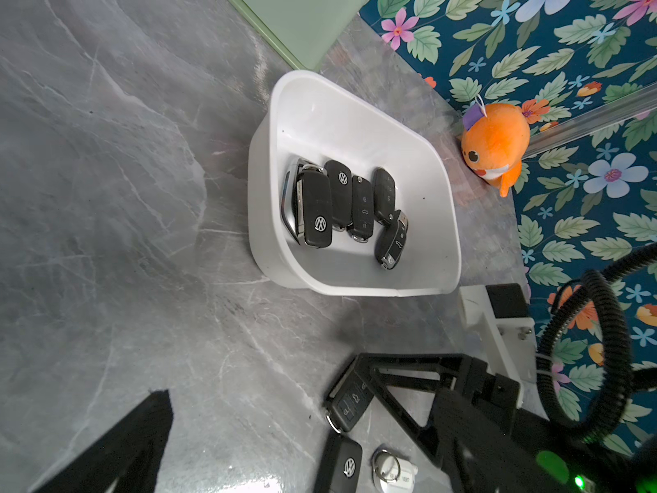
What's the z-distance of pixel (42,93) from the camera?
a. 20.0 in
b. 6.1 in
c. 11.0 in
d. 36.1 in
b.
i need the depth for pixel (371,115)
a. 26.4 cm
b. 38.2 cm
a.
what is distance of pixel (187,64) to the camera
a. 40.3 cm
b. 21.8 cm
b.
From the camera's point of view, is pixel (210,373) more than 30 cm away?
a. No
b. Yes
a.
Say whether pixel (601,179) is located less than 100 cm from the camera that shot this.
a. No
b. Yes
b.
